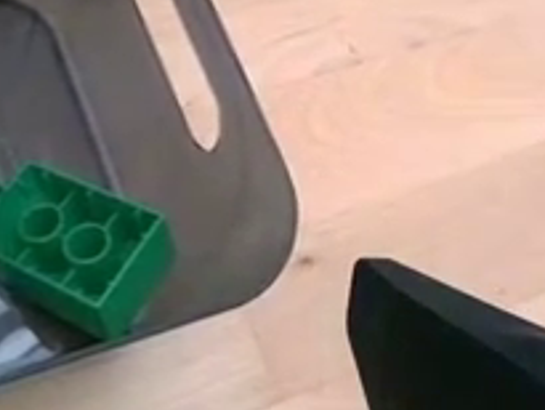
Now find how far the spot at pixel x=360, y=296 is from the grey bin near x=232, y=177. 104 mm
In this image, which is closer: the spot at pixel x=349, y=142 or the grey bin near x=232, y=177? the grey bin near x=232, y=177
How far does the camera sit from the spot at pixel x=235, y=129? 205 mm
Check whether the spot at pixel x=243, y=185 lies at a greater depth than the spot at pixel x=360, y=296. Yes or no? yes
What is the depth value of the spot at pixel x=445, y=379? 91 mm
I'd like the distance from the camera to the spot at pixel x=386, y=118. 317 mm
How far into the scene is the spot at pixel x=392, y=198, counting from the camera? 306 mm
